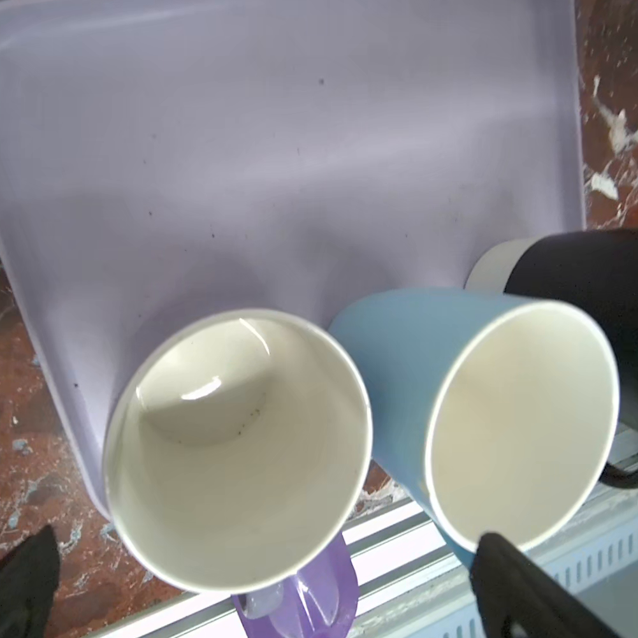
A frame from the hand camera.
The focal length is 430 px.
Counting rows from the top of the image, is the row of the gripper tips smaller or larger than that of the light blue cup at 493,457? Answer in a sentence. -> The row number is larger for the gripper tips.
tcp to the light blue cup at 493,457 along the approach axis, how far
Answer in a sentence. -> The approach-axis offset between the TCP and the light blue cup at 493,457 is 0.075 m.
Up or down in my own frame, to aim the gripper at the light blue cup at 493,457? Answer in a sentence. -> To aim directly at the light blue cup at 493,457, the end effector must shift, in its own frame, down.
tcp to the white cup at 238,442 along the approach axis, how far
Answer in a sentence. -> The approach-axis offset between the TCP and the white cup at 238,442 is 0.106 m.
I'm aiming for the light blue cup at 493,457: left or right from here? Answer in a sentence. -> Relative to the gripper, the light blue cup at 493,457 is on the right.
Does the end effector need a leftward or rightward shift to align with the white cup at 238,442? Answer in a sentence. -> To line up with the white cup at 238,442, the gripper must shift left.
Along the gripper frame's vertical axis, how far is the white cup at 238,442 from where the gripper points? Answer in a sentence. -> In the gripper's frame, the vertical correction needed to align with the white cup at 238,442 is 0.064 m down.
